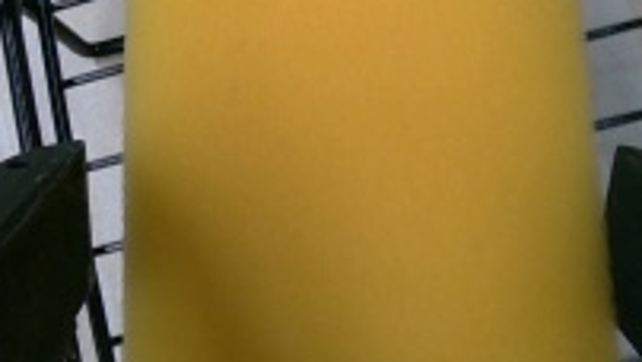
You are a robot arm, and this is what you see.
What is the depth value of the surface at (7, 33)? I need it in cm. 13.0 cm
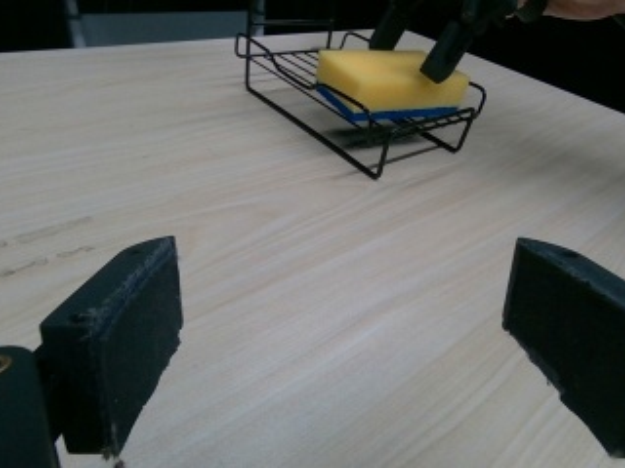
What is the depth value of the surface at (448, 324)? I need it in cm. 23.1 cm
